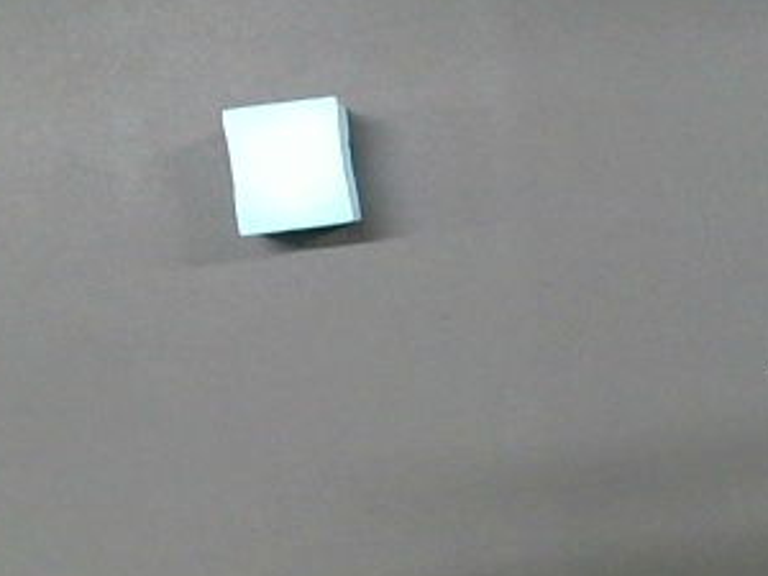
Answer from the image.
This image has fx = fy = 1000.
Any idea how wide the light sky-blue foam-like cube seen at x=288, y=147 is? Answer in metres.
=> The light sky-blue foam-like cube seen at x=288, y=147: about 0.059 metres.
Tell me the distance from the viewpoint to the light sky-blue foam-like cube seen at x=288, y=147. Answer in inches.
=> 19.9 inches from the camera.
